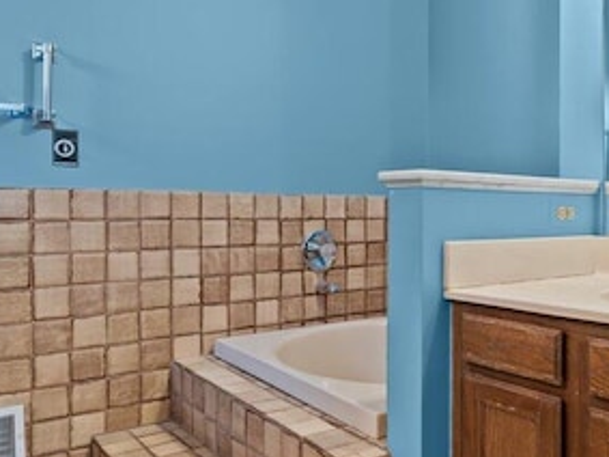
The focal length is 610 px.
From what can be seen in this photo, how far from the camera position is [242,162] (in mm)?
2379

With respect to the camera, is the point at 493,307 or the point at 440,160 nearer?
the point at 493,307

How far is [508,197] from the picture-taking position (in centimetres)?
151

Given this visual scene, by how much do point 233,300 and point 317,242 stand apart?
38 cm

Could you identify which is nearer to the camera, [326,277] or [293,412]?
[293,412]

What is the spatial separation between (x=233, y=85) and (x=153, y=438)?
1.24 meters

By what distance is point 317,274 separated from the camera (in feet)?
8.20

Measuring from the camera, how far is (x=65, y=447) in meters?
2.11

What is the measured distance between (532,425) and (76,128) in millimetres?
1646

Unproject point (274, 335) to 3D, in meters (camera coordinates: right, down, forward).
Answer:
(-0.09, 0.39, 2.31)

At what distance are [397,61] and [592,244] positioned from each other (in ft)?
4.31

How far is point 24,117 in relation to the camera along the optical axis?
6.71ft

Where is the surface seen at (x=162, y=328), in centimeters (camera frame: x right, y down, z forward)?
(-46, 34, 224)

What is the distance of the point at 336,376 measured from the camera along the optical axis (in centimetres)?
240

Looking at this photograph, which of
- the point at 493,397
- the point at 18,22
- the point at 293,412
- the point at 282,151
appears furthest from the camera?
the point at 282,151

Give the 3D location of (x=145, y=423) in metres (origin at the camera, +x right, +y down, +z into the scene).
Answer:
(-0.51, 0.65, 2.22)

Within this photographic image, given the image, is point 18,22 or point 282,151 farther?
point 282,151

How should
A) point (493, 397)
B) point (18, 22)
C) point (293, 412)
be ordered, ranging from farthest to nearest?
point (18, 22) > point (293, 412) > point (493, 397)

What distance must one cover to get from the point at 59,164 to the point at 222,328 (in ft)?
2.51

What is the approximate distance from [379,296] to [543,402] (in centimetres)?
151

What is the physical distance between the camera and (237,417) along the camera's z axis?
1809 millimetres

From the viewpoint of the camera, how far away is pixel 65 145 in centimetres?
209

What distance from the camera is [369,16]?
8.42ft
